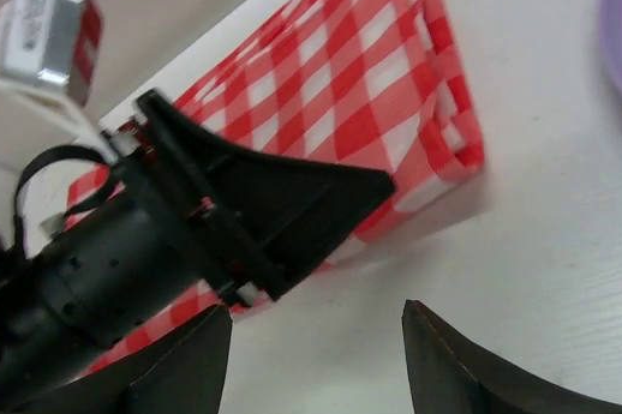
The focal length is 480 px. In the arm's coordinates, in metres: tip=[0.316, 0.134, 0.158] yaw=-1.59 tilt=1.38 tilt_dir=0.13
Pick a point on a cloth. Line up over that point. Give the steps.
Cloth: at (350, 76)
Spot straight below the gripper: (482, 379)
Gap right in the image ≈ -0.056 m
Gap up in the image ≈ 0.228 m
Image right, in the arm's axes = (cos(yaw), sin(yaw)) = (cos(-1.59), sin(-1.59)) = (-0.019, -1.000)
Image up, in the arm's axes = (-sin(yaw), cos(yaw)) = (1.000, -0.019)
Move = gap right × image right + gap up × image up = -0.056 × (-0.019, -1.000) + 0.228 × (1.000, -0.019) = (0.229, 0.052) m
Goal = tip + move = (0.316, 0.134) + (0.229, 0.052) = (0.545, 0.186) m
Distance to move = √(0.229² + 0.052²) = 0.235 m
Lined up already (within 0.02 m)? 0.235 ≥ 0.02, so no
